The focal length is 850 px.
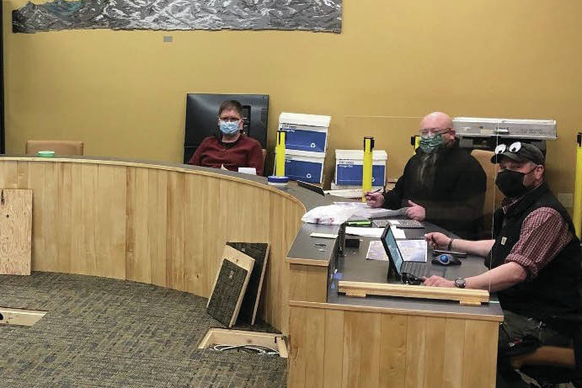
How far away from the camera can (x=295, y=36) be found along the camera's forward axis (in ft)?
24.2

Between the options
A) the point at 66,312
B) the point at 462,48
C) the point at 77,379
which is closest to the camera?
the point at 77,379

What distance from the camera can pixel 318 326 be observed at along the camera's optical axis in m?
3.18

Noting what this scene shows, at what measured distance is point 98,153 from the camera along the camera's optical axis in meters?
8.02

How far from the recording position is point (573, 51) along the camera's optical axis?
6979 mm

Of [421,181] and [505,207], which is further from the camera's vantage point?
[421,181]

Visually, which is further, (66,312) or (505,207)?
(66,312)

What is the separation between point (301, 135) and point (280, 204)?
99.8 inches

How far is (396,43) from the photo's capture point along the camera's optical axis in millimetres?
7233

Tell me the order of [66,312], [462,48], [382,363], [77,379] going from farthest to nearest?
[462,48] → [66,312] → [77,379] → [382,363]

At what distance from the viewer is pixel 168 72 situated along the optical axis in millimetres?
7699

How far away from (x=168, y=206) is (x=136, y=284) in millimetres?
583

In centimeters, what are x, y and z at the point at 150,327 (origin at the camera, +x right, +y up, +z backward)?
(-80, -77, -484)

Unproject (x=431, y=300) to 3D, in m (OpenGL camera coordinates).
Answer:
(0.53, -0.40, -3.20)

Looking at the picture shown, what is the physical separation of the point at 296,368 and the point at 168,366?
1250mm

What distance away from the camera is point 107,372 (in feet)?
13.7

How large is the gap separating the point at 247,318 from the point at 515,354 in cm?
198

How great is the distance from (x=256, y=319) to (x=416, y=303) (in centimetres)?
195

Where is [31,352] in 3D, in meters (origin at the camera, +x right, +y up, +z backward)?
(-1.35, -0.83, -4.40)

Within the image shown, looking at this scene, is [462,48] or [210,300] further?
[462,48]

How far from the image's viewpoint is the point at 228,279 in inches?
194

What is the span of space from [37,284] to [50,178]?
0.73m

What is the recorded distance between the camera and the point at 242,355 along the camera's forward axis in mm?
4413
